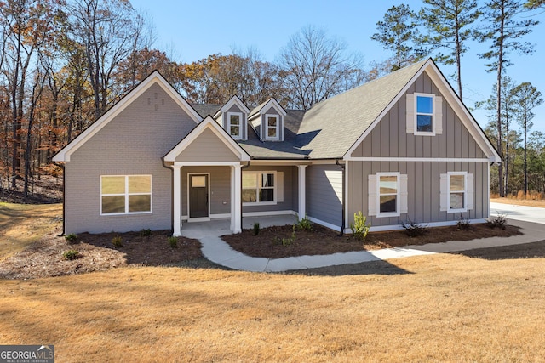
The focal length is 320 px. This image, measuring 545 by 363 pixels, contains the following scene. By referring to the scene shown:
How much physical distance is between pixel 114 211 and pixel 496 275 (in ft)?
40.3

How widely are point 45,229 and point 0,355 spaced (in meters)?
11.1

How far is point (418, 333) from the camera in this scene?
4148mm

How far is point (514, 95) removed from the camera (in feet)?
116

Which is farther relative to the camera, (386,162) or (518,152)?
(518,152)

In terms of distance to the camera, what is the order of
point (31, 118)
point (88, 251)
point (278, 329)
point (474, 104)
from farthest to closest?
point (474, 104) > point (31, 118) > point (88, 251) > point (278, 329)

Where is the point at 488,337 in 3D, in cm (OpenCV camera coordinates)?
(274, 198, 402)

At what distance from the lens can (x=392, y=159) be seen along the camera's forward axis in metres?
12.3

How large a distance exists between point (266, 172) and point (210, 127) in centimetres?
502

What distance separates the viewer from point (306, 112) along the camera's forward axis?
2033cm

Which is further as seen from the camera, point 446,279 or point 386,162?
point 386,162

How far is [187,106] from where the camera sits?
43.1 ft

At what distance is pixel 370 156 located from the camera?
12031 mm

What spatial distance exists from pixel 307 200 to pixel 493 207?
13288 millimetres

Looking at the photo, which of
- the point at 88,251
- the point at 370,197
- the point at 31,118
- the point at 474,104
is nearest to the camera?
the point at 88,251

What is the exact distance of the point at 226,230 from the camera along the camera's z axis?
12773mm

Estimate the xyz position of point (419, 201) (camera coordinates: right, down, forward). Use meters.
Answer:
(5.91, 0.79, 12.77)

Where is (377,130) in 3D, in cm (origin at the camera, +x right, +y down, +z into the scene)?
(402, -195, 1212)

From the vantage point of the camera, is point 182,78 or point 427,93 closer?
point 427,93

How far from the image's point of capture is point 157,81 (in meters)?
12.8

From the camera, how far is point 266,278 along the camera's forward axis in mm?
7379

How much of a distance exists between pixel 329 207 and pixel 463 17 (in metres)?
25.5

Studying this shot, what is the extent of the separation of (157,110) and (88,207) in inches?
179
